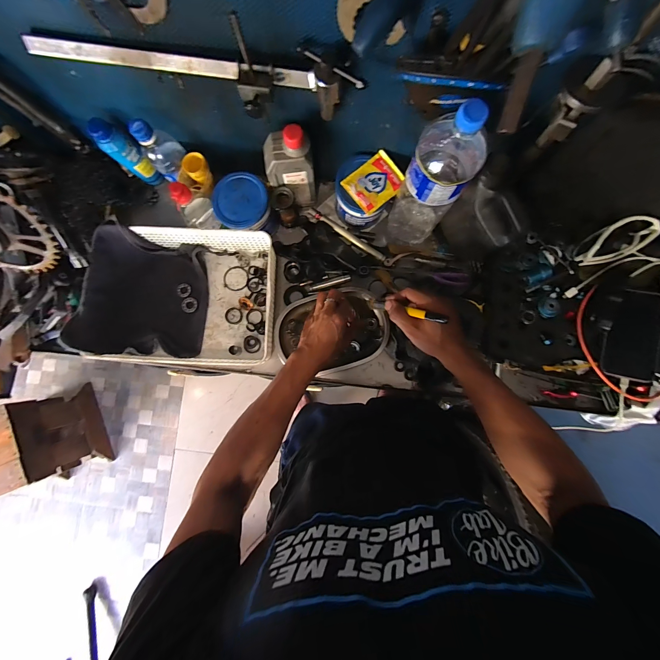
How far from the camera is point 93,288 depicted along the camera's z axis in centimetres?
53.0

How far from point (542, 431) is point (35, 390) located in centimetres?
202.2

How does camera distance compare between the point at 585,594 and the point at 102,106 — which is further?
the point at 102,106

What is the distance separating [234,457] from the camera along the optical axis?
39.3cm

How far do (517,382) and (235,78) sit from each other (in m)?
0.683

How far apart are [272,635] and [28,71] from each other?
2.474 feet

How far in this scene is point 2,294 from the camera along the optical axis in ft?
1.856

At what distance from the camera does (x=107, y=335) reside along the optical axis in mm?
537

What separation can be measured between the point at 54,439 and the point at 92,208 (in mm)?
1138

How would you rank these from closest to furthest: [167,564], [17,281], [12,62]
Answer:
[167,564], [12,62], [17,281]

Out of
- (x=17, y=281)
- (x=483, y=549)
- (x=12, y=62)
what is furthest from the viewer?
(x=17, y=281)

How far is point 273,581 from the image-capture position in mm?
220

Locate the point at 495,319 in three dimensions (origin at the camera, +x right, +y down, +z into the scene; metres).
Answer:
(0.306, -0.020, 0.544)

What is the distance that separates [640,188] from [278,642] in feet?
2.323

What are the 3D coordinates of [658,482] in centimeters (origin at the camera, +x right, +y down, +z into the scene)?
(66.7, 31.0, 59.8)

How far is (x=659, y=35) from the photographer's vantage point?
322 mm

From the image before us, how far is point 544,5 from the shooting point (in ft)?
0.462

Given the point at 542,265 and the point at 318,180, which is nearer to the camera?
the point at 542,265

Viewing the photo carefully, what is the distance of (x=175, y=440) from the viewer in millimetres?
1422

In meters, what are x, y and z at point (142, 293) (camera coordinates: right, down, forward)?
(-0.363, -0.070, 0.569)

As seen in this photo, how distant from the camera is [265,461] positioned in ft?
1.382

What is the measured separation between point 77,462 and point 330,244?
1.428 meters

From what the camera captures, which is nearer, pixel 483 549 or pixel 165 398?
pixel 483 549
